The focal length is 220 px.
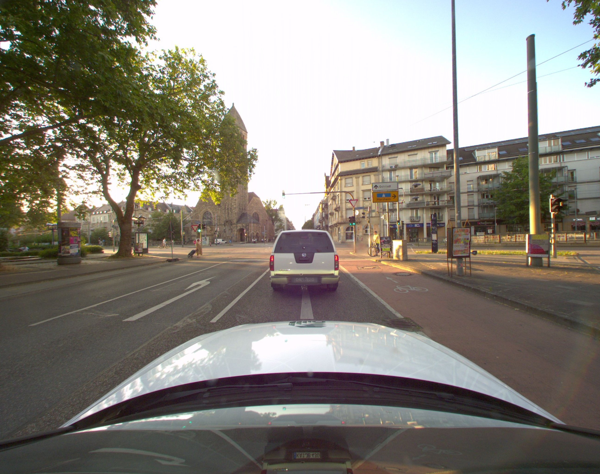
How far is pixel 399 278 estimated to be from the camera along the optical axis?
7662 millimetres

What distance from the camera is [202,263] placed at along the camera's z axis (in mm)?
14471

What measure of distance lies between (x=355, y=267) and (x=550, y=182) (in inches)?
1692

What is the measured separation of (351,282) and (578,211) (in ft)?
182

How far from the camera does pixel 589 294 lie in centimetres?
476

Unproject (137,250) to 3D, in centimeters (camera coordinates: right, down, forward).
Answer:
(-1587, 141, 2132)

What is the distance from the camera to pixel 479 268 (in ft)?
27.5

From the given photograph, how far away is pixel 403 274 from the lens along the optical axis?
8272 millimetres

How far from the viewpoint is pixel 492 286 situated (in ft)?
18.3

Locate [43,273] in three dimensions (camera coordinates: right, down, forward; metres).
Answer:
(-13.01, 1.89, 11.21)

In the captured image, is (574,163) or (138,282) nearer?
(138,282)

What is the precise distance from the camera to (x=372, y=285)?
697 cm

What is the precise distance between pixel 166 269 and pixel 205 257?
7.12m

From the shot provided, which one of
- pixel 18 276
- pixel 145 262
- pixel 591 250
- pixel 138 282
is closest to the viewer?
pixel 138 282

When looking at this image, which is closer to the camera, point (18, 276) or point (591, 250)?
point (18, 276)

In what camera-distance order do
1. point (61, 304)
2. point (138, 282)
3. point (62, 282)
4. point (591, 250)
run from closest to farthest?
point (61, 304) < point (138, 282) < point (62, 282) < point (591, 250)

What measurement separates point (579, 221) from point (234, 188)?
5659 cm

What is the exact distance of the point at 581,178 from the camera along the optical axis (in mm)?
38620

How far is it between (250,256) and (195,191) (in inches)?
533

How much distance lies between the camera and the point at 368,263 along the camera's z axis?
461 inches

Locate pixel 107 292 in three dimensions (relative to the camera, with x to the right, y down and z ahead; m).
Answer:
(-6.25, 1.79, 7.15)

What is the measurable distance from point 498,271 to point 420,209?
41.7 m

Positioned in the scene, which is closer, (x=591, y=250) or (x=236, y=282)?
(x=236, y=282)
